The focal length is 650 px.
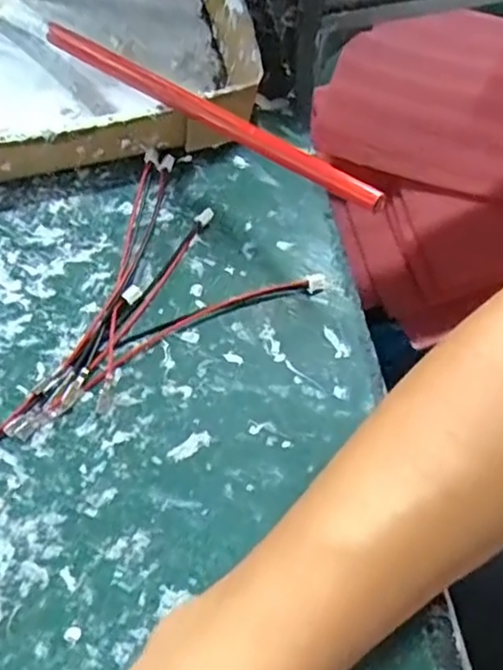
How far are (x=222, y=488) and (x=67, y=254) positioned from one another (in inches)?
5.31

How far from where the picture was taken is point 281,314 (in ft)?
0.997

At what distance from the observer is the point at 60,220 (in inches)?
12.73

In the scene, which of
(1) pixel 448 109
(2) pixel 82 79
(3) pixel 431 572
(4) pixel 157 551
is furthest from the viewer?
(1) pixel 448 109

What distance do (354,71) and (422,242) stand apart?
0.281m

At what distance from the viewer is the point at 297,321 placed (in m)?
0.303

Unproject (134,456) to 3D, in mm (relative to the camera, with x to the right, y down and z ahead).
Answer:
(-50, 52, 282)

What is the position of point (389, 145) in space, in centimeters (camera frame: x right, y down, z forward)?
(19.1, -26.4, 89.7)

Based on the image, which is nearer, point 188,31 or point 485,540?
point 485,540

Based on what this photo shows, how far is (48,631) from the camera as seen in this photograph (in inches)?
10.23

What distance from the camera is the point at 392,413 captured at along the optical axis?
0.234 metres

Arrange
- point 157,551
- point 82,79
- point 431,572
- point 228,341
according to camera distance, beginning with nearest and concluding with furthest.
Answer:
point 431,572
point 157,551
point 228,341
point 82,79

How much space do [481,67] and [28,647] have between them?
2.950ft

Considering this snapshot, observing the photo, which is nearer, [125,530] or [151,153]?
[125,530]

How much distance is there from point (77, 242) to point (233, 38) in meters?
0.138

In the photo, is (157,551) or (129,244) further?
(129,244)

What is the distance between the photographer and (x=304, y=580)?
19.8 cm

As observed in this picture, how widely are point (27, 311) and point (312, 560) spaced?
0.179 m

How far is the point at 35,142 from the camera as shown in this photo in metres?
0.303

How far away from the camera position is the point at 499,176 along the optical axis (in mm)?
889

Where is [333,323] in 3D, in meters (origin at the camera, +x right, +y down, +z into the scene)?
(0.038, -0.005, 0.303)

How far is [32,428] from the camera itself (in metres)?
0.285

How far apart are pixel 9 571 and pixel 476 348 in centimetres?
20.1
